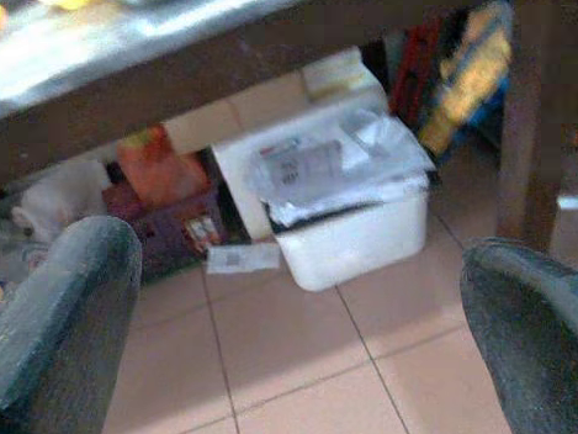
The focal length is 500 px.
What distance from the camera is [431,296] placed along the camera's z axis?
3.362ft

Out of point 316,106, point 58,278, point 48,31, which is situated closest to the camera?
point 58,278

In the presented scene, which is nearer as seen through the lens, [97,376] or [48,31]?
[97,376]

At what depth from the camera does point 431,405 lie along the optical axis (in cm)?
88.0

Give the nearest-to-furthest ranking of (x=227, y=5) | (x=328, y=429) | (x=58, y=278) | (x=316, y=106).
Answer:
(x=58, y=278) < (x=227, y=5) < (x=328, y=429) < (x=316, y=106)

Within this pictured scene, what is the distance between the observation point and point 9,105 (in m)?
0.433

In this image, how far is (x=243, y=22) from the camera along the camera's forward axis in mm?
449

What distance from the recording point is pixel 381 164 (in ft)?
3.085

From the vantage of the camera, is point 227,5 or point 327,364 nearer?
point 227,5

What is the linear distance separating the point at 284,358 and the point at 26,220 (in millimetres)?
618

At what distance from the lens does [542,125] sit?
0.665m

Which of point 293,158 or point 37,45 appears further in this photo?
point 293,158

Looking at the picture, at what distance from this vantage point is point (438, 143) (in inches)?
43.49

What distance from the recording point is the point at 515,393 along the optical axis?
0.275 feet

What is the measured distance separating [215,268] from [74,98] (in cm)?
78.2

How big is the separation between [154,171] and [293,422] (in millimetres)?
591

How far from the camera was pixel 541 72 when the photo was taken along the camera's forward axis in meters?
0.611

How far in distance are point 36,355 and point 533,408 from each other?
73mm

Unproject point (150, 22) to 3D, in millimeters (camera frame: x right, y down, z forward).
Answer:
(-127, -179, 456)

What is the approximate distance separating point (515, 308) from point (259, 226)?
1.113 meters

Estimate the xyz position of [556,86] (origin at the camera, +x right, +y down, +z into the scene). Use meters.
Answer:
(0.329, -0.160, 0.628)

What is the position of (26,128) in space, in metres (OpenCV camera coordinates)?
(-0.256, -0.086, 0.478)

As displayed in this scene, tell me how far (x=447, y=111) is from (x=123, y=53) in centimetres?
75.7
